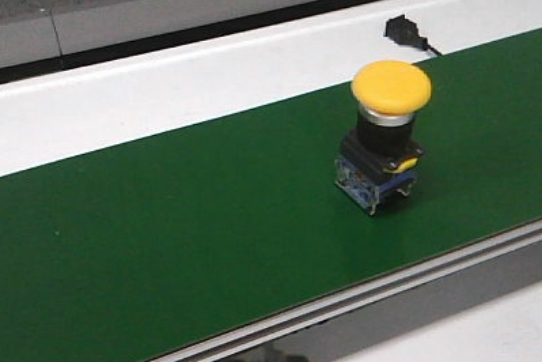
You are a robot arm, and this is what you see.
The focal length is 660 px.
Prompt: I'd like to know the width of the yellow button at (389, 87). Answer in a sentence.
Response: The yellow button at (389, 87) has a width of 36mm.

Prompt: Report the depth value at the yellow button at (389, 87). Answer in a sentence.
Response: The yellow button at (389, 87) lies at roughly 308mm from the camera.

